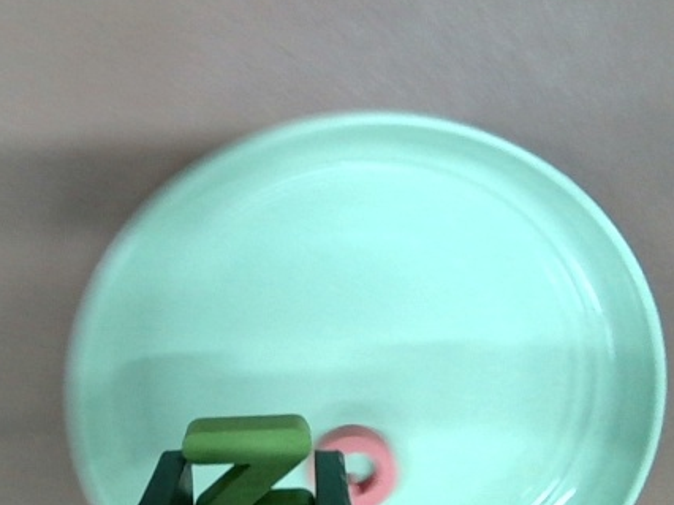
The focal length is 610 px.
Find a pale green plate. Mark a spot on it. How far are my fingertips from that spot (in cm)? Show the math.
Where the fingertips would meet: at (251, 483), depth ≈ 16.4 cm
Pale green plate: at (399, 274), depth ≈ 21.1 cm
Forward = object depth - fingertip depth = 21.1 - 16.4 = 4.7 cm
Right of the fingertips ≈ 4.8 cm
Down from the fingertips ≈ -5.5 cm
Total distance = sqrt(forward^2 + right^2 + down^2) = sqrt(4.7^2 + 4.8^2 + (-5.5)^2) = 8.7 cm
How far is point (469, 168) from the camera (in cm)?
19.6
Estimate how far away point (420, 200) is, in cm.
20.4
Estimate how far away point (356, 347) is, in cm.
21.7
